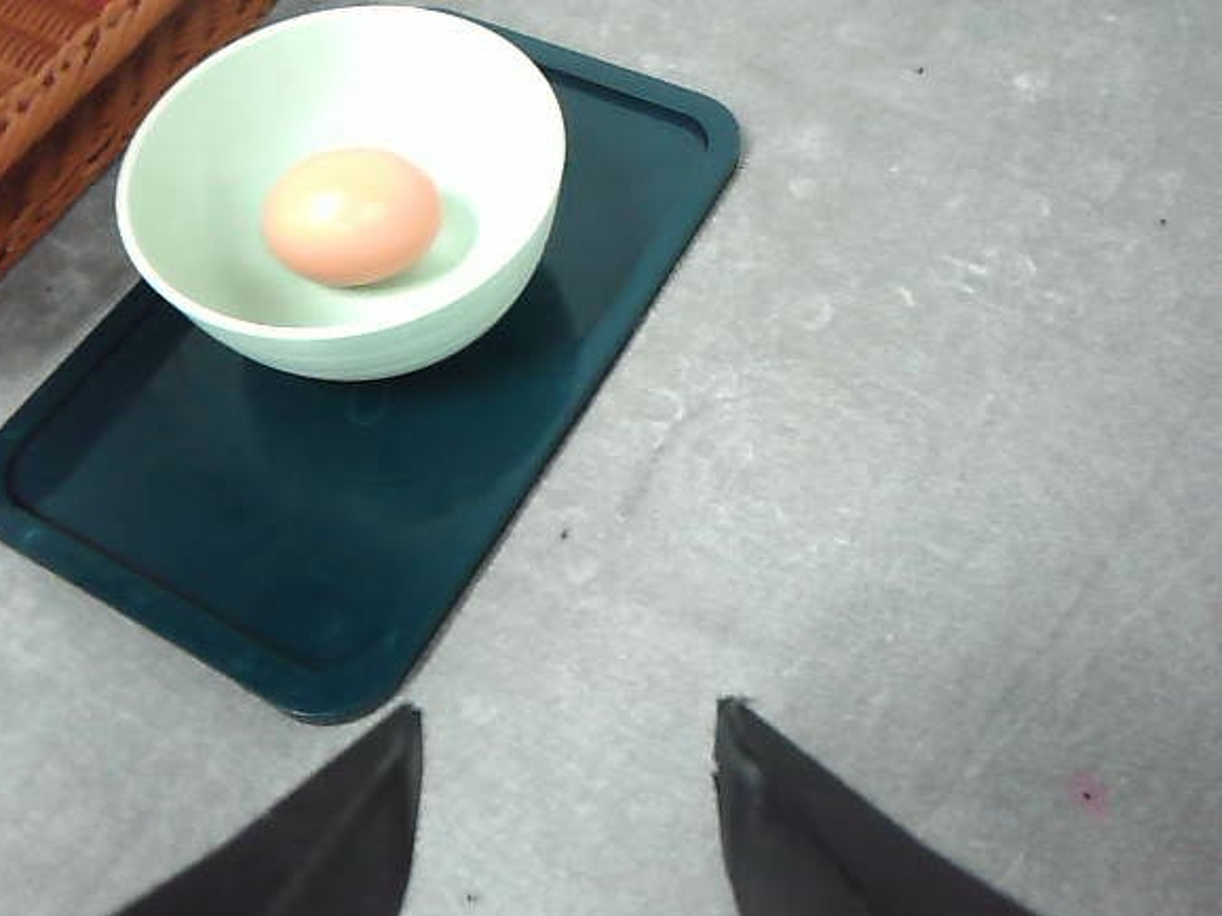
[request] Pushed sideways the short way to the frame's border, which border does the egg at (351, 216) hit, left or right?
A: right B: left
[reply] B
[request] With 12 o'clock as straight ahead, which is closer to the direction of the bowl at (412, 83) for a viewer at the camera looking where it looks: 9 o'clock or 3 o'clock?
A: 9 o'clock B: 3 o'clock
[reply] A
